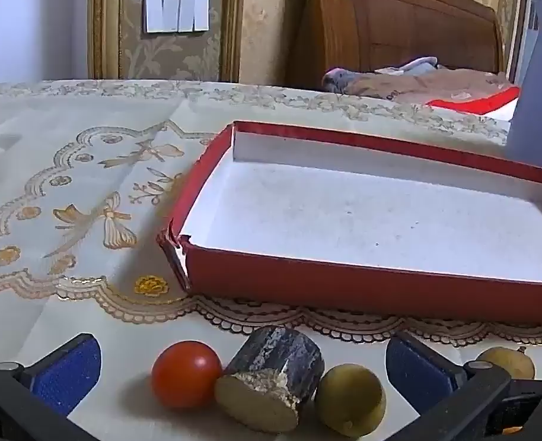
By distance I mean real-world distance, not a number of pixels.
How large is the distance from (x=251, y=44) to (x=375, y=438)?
1163mm

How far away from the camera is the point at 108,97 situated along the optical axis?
0.551 metres

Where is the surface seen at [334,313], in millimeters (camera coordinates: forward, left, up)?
(221, -32, -47)

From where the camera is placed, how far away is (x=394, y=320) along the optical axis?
0.723 ft

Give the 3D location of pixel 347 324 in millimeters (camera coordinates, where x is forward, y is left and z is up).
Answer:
(214, -38, -51)

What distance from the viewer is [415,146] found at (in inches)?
14.75

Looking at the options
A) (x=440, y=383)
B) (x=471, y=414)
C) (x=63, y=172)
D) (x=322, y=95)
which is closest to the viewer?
(x=471, y=414)

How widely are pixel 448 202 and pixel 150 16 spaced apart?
795mm

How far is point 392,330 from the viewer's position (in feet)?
0.701

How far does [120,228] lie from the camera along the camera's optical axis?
0.263 meters

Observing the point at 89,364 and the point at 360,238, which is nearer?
the point at 89,364

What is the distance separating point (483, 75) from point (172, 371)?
1.985 meters

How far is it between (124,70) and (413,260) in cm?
83.0

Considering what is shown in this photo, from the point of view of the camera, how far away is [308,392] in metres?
0.150

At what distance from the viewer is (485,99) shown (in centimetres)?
142.2

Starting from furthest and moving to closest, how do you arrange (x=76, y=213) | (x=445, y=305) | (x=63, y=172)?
(x=63, y=172) > (x=76, y=213) > (x=445, y=305)

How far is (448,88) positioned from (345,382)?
1407 mm

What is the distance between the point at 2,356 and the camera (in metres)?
0.166

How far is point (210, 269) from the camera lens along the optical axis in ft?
0.672

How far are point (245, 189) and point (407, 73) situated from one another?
126.8 cm

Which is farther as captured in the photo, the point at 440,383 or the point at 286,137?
the point at 286,137

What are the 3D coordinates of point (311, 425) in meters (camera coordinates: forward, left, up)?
(0.159, -0.016, -0.079)
